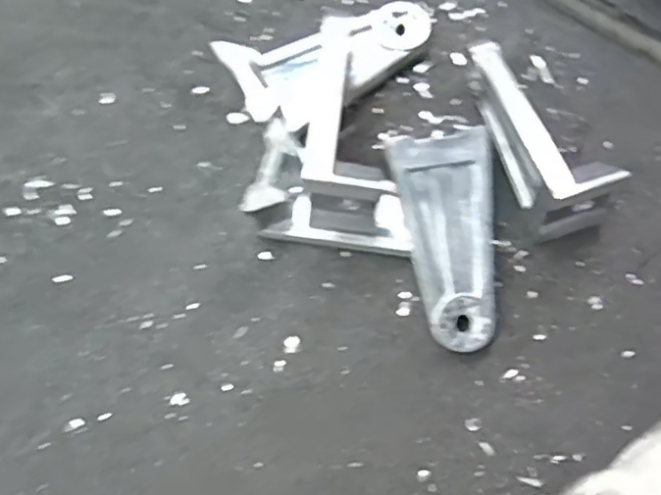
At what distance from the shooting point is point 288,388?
29.0 cm

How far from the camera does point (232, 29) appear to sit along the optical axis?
1.132 ft

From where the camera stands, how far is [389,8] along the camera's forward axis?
1.075ft

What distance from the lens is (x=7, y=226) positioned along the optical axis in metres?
0.321

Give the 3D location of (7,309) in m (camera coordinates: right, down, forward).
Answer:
(-0.142, 0.029, 0.309)

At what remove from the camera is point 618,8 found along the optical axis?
1.075ft

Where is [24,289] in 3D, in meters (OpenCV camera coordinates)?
(-0.135, 0.020, 0.311)

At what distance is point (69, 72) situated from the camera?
13.53 inches

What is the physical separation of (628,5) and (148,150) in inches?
9.45

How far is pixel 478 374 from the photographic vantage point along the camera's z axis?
28.6 centimetres

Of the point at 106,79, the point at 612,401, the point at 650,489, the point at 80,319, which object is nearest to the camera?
the point at 650,489

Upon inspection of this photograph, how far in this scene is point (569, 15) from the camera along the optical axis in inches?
13.05

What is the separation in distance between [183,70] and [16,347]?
0.490ft

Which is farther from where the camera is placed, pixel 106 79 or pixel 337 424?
pixel 106 79

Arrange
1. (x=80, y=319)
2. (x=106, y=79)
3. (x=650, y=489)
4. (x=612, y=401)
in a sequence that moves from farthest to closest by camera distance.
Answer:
(x=106, y=79)
(x=80, y=319)
(x=612, y=401)
(x=650, y=489)

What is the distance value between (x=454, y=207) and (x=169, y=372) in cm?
14.3

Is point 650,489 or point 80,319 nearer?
point 650,489

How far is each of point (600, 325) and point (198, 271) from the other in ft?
0.597

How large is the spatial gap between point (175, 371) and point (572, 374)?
0.173 meters

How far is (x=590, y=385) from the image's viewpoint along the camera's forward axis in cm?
28.0

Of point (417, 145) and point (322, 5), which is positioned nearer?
point (417, 145)

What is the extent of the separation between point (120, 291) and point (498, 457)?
0.182 m

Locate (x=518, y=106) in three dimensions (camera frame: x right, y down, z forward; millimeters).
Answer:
(81, -60, 290)
